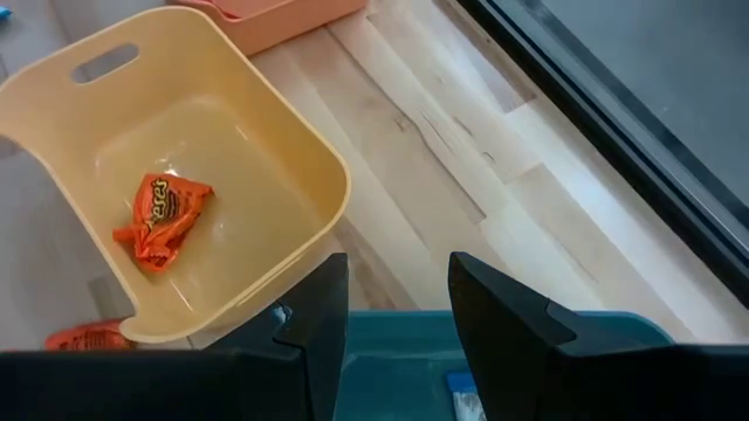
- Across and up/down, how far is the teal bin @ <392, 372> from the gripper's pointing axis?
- 0.3 centimeters to the right and 13.4 centimeters down
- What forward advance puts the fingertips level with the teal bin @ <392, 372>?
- 10.1 centimeters
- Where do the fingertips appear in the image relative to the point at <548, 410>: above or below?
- above
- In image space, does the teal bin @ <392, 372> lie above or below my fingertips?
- below
